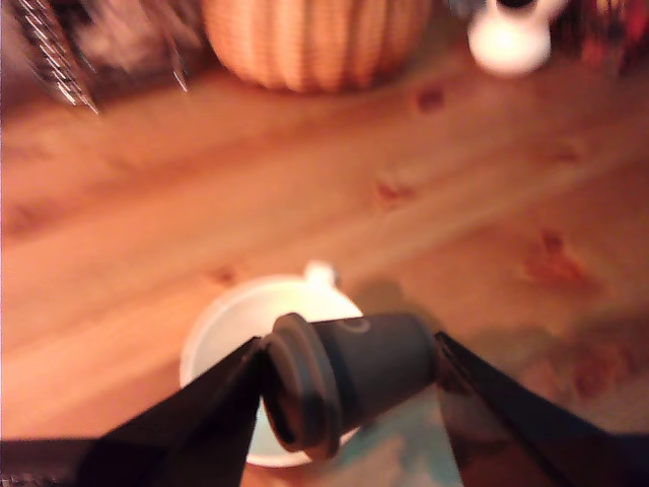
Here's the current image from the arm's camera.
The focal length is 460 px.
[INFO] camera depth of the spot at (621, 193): 37.1 cm.
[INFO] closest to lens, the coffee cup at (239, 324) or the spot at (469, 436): The spot at (469, 436).
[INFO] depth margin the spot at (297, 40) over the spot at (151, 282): 7.8 cm.
